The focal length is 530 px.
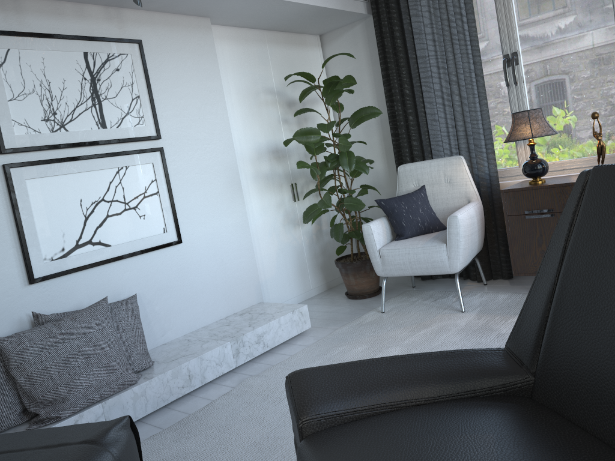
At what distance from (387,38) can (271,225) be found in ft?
4.82

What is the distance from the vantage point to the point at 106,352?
2.18 m

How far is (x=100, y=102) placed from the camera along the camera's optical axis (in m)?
2.58

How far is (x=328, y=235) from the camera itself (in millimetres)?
3974

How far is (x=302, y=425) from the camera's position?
1148 millimetres

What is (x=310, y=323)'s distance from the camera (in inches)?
119

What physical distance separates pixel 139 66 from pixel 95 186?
684 millimetres

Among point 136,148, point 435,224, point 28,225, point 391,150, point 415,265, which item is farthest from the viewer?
point 391,150

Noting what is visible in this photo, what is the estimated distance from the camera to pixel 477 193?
3256 mm

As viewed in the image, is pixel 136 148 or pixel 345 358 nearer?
pixel 345 358

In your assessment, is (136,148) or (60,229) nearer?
(60,229)

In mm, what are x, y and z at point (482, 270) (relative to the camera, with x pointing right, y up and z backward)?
(1082, -379, -3290)

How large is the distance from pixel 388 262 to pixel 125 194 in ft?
4.83

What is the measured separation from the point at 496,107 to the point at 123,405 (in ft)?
8.79

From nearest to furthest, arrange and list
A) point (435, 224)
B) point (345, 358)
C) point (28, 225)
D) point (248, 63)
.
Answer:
point (28, 225) < point (345, 358) < point (435, 224) < point (248, 63)

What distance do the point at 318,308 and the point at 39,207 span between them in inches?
71.4

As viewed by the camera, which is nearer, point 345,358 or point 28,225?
point 28,225

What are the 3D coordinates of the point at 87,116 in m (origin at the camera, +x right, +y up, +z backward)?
(-1.04, 0.44, -2.53)

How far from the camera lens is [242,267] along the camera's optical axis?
126 inches

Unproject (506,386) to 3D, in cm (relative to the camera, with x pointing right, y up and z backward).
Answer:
(44, -39, -117)

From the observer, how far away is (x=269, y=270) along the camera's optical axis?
11.5 ft

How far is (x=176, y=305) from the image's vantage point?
9.28 ft

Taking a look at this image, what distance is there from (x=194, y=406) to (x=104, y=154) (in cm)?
125
